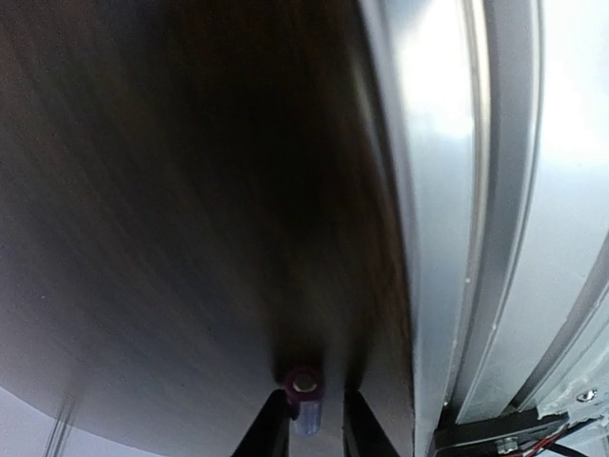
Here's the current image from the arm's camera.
Relative to the camera, pixel <220, 280> sits at a depth of 60 mm.
From the lens, pixel <520, 408> is about 110 mm away.
Pixel <73, 358> lies at a distance from pixel <520, 408> of about 202 mm.
From the camera's viewpoint, the closer of pixel <568, 207> and pixel <488, 380> is pixel <568, 207>.
From the viewpoint of this photo, pixel <73, 358> is 109 mm away.
The scene depth at pixel <375, 377> is 86 mm.
Pixel <166, 332> is at a depth of 78 mm.
Taking depth into account, pixel <568, 207> and pixel <375, 377> are 68 mm apart.
